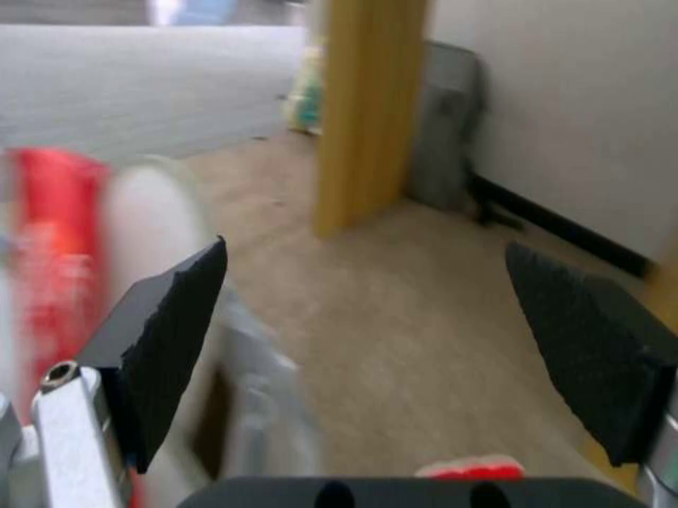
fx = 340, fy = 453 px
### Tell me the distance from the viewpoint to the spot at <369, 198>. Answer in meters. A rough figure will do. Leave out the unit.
1.06

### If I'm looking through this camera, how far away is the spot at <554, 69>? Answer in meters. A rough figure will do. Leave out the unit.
1.01

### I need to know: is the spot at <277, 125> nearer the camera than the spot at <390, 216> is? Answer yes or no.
no

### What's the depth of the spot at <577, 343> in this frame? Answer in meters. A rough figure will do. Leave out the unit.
0.09

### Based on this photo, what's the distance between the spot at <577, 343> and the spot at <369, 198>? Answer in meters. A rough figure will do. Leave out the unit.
0.98

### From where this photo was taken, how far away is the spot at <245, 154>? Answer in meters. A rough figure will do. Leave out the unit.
1.28

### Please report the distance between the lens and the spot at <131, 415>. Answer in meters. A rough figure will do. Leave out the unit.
0.07

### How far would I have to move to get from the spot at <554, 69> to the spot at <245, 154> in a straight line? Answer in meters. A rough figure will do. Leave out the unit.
1.04

